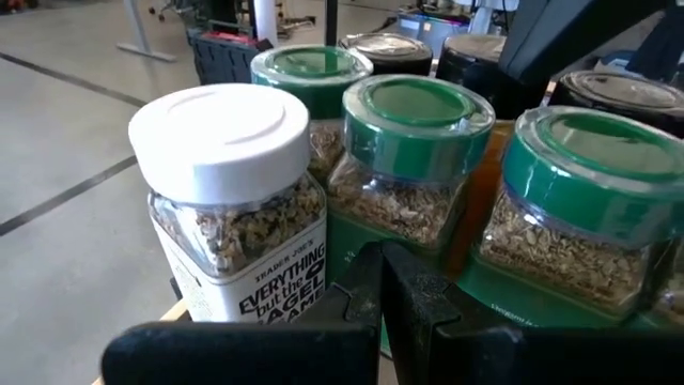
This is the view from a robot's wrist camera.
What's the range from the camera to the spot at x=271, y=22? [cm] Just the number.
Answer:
219.8
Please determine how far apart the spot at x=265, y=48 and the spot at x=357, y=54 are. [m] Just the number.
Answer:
2.095
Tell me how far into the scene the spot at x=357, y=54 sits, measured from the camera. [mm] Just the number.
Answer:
131
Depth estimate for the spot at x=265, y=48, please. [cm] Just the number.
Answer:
201.1
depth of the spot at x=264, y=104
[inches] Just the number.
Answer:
3.6
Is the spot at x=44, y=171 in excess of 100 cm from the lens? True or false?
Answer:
True
